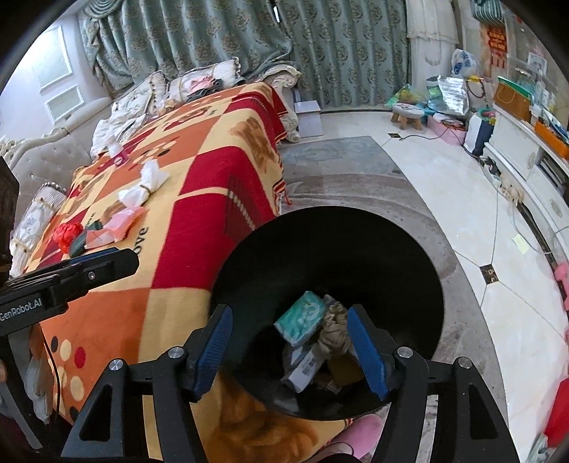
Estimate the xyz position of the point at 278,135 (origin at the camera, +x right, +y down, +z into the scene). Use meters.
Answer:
(-0.029, -0.431, 0.722)

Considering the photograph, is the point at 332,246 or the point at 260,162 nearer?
the point at 332,246

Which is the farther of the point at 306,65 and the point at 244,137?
the point at 306,65

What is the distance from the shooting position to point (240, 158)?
330mm

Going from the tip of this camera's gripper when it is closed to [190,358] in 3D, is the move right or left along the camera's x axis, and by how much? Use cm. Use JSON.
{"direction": "left", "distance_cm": 3.8}

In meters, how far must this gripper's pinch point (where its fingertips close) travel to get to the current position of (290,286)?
0.133

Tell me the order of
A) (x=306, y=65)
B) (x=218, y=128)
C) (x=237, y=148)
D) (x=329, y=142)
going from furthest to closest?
(x=306, y=65) > (x=329, y=142) > (x=218, y=128) > (x=237, y=148)

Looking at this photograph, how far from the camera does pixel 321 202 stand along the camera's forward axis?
914 mm

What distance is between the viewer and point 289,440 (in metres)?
0.165

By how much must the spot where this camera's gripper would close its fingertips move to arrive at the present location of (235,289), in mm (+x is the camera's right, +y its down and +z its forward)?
(-51, -1, 83)

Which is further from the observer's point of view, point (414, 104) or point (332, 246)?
point (414, 104)

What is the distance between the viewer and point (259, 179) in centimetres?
40.4

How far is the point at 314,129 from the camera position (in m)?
1.298

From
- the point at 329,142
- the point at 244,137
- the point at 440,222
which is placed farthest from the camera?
the point at 329,142

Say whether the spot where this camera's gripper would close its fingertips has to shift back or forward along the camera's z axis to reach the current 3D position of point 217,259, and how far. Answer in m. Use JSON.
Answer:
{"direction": "forward", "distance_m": 0.082}

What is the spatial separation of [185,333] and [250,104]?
0.621 m

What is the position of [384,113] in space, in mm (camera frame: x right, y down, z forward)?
(876, -1250, 1529)

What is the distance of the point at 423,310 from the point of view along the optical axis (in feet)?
0.528

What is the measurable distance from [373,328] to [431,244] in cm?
79.5

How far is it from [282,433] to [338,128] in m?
1.663

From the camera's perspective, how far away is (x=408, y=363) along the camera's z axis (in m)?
0.065

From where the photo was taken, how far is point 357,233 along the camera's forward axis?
22.4 cm

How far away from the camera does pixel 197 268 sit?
194 millimetres

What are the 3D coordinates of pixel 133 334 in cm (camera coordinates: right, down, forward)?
(-14.2, 7.5, 15.8)

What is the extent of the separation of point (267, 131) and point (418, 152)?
105.3 cm

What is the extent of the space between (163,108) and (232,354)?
1.707 metres

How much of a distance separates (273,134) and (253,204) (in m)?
0.394
